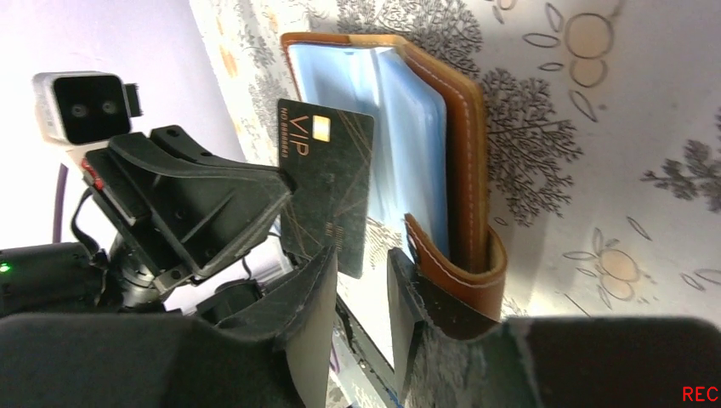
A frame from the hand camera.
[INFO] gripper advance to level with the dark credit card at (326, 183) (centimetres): 4.2
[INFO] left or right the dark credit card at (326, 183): left
